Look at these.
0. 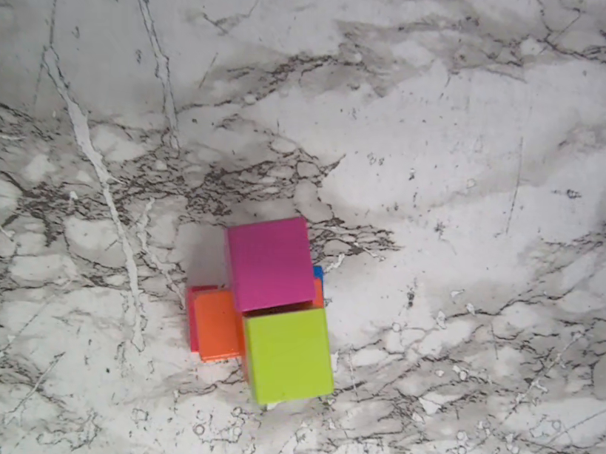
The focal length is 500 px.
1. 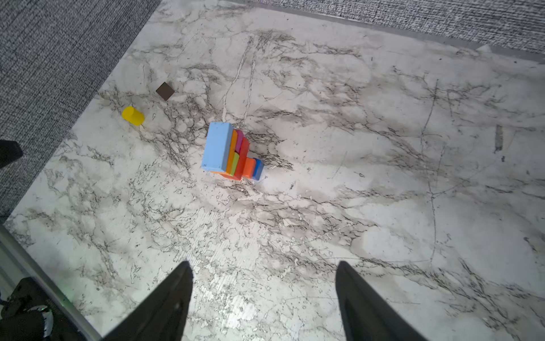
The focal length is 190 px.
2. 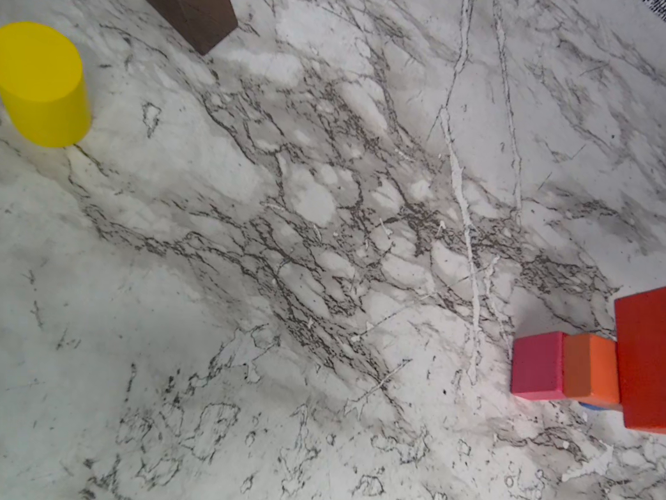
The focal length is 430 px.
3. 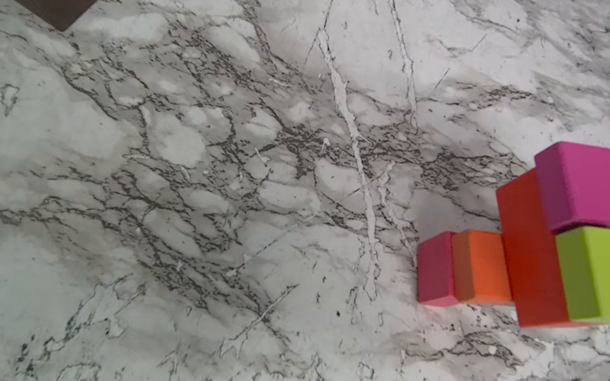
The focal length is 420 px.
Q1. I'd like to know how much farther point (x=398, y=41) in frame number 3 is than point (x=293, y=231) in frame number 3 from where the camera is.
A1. About 6 cm.

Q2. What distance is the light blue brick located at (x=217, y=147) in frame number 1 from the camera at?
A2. About 24 cm.

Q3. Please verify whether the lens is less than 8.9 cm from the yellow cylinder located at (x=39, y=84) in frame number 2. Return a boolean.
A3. False

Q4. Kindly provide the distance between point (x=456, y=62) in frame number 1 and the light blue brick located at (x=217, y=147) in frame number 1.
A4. About 43 cm.

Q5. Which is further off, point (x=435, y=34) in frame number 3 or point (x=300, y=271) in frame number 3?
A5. Point (x=435, y=34) in frame number 3.

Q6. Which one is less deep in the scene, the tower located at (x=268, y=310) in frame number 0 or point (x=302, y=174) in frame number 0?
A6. The tower located at (x=268, y=310) in frame number 0.

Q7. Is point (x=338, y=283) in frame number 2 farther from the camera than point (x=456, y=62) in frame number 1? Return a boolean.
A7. False

